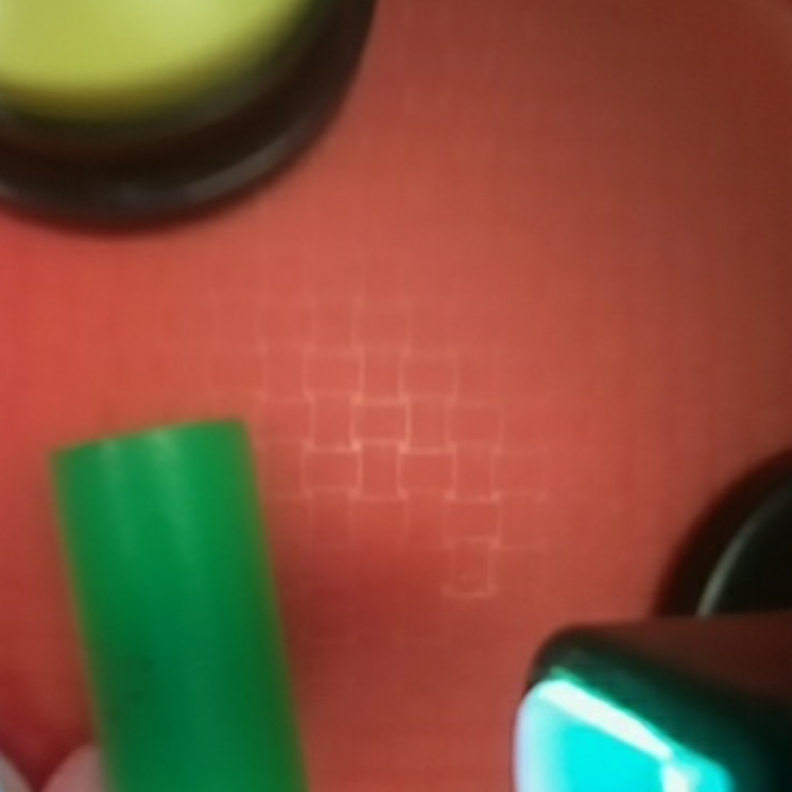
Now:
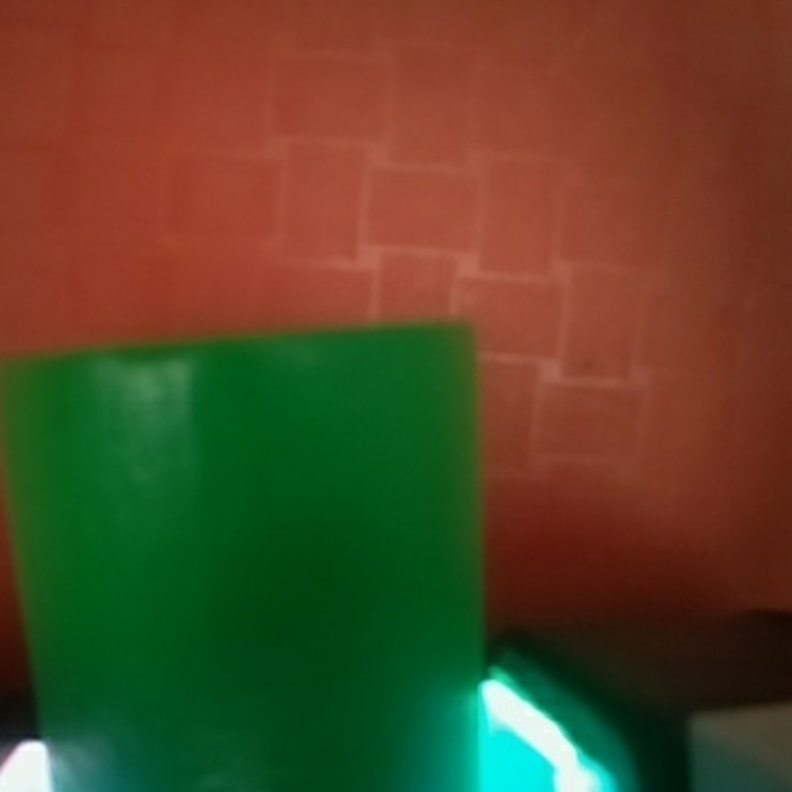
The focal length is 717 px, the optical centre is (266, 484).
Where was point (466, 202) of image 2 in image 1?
[264, 368]
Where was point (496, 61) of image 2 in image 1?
[275, 299]
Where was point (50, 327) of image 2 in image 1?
[56, 438]
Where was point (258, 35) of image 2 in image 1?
[156, 293]
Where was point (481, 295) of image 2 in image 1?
[275, 413]
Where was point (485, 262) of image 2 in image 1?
[276, 397]
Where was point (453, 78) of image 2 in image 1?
[253, 309]
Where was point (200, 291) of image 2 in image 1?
[131, 417]
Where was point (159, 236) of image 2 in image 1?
[110, 391]
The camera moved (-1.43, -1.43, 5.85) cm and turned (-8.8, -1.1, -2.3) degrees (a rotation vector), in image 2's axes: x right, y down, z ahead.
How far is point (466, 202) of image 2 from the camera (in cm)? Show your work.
In image 1: (264, 368)
Lens distortion: small
With the camera's turn undone = (264, 368) rotated by (8.8, 1.1, 2.3) degrees = (285, 251)
Parallax in x = 285 - 466 = -181 px
Pixels from centre = 285 - 266 = 19 px
Depth = (focal length · move right - pixels from centre · move ahead) / parallax = (717 · (-1.43) - 19 · 5.85) / (-181) = (-1025.31 - 111.15) / (-181) = -1136.46 / (-181) = 6.3 cm
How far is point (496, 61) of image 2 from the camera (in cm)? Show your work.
In image 1: (275, 299)
Lens distortion: too large to triangulate
Depth by eye ≈ 6.0 cm
